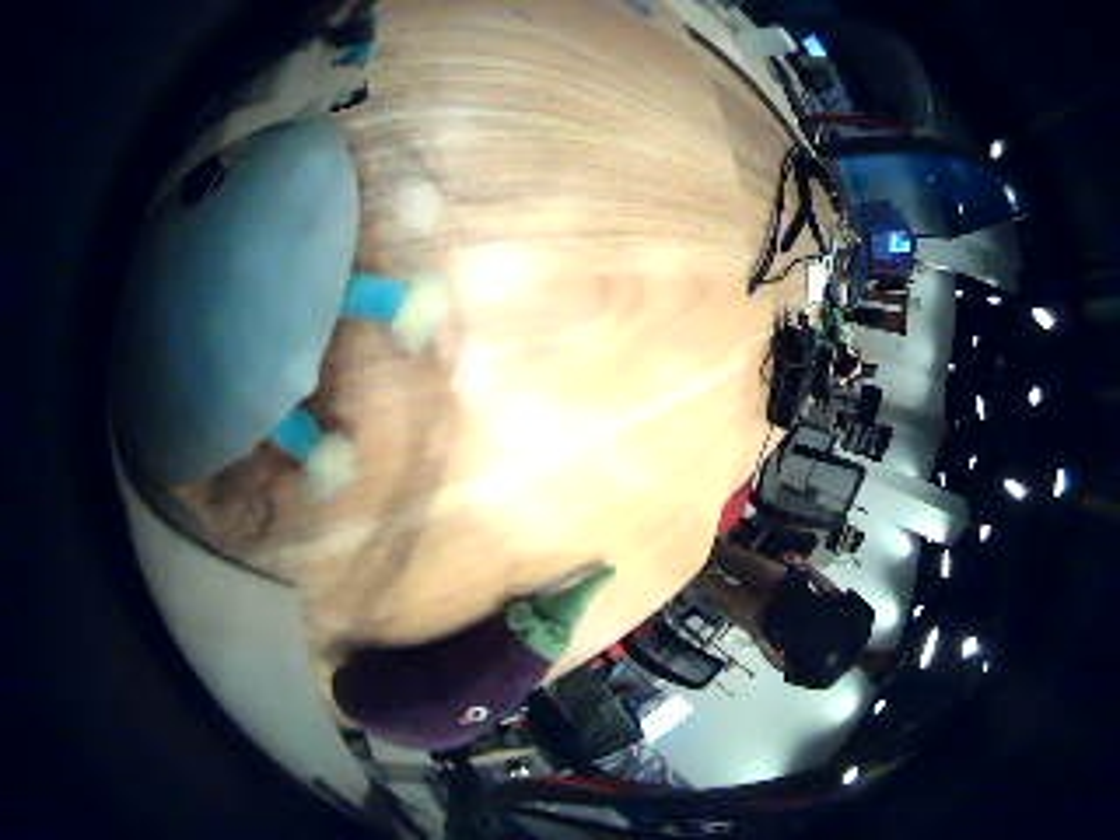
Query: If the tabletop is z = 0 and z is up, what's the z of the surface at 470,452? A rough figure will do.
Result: 0.00 m
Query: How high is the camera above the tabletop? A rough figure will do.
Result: 0.11 m
